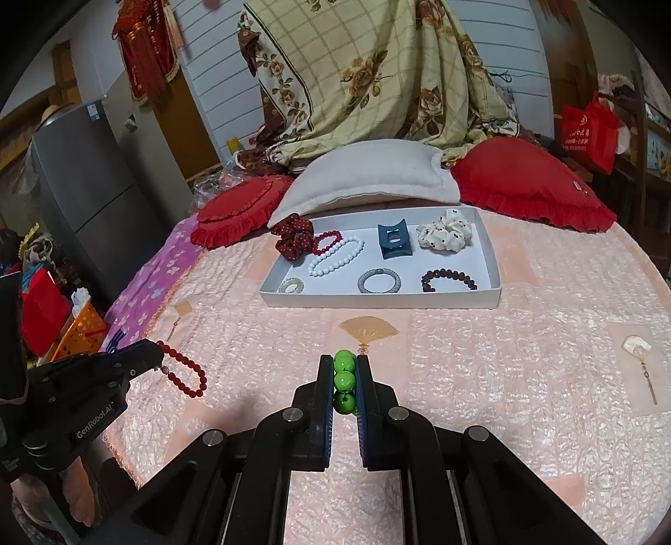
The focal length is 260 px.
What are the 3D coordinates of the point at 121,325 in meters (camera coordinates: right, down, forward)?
(-0.614, 0.077, 0.542)

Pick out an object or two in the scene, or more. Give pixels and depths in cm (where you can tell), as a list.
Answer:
- white tray [378,300]: 32.3 cm
- green bead bracelet [345,382]

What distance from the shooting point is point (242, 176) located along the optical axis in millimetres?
949

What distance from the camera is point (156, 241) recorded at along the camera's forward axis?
4.336 feet

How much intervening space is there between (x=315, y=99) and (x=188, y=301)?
945 mm

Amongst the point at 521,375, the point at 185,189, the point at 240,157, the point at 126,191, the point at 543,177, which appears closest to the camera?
the point at 521,375

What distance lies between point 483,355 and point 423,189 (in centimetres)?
33.7

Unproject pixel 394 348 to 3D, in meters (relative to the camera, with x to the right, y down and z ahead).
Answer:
(0.064, 0.057, 0.288)

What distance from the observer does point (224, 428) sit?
263mm

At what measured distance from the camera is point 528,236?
0.35 metres

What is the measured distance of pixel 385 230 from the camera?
0.41m

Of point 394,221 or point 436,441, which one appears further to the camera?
point 394,221

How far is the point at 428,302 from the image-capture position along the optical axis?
0.988 feet

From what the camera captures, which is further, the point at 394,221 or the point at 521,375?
the point at 394,221

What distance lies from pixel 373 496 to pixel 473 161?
25.57 inches

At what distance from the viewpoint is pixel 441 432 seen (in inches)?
2.77

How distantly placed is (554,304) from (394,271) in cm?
23.5

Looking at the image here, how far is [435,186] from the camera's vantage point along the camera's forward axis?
43.7 centimetres
